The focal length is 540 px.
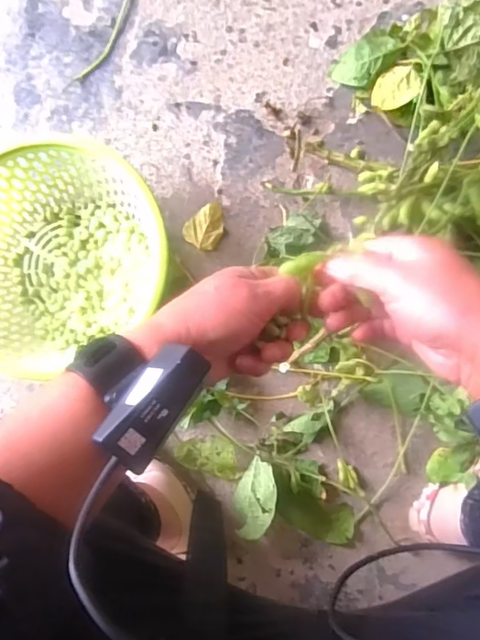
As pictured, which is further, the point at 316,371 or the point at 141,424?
the point at 316,371

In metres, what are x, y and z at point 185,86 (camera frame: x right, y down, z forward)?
(-0.073, -0.302, 0.727)

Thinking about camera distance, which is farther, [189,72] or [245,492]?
[189,72]

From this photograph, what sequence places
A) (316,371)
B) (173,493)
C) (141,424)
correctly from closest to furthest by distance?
(141,424), (173,493), (316,371)

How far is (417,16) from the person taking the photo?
68.9 centimetres

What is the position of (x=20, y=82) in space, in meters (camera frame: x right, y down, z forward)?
(-0.297, -0.318, 0.741)

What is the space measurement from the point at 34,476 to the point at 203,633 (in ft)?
0.514

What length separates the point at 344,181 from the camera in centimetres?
70.5

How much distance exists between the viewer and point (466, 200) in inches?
24.35

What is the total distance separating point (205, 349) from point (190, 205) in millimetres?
415

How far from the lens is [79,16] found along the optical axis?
29.41 inches

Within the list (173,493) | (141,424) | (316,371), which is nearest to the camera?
(141,424)

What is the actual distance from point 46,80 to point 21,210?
182mm

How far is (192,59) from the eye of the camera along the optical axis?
726 mm

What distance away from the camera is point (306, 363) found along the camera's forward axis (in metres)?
0.693

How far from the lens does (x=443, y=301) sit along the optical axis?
1.049ft

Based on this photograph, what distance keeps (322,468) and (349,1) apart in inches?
23.00

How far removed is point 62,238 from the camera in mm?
710

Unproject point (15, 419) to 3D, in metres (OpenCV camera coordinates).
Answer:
(-0.126, 0.056, 0.294)

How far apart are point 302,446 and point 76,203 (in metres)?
0.433

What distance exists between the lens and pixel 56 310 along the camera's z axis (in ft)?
2.296

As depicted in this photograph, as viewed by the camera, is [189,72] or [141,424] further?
[189,72]

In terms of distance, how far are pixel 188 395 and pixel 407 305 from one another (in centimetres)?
14.3
